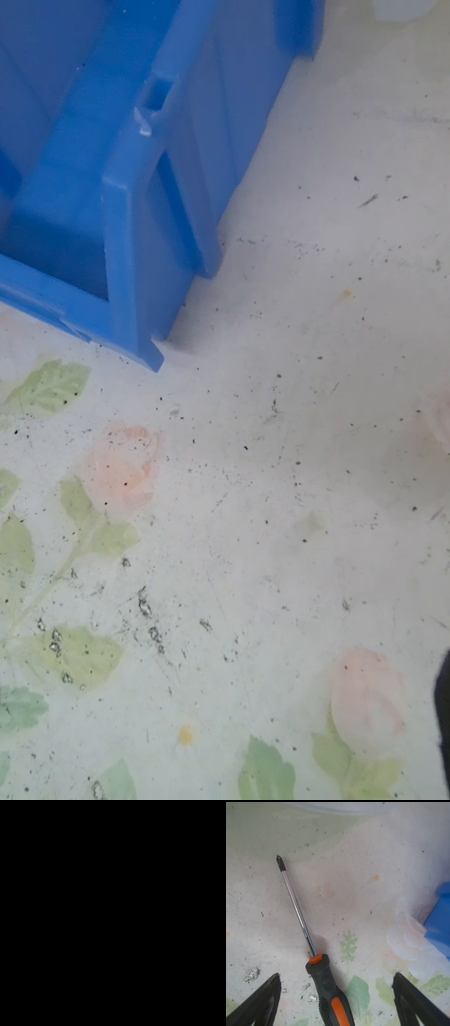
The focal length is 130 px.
Q: Tell me how far the end effector's fingertips are from the screwdriver at (329, 988). Roughly is fine.
A: Around 42 millimeters.
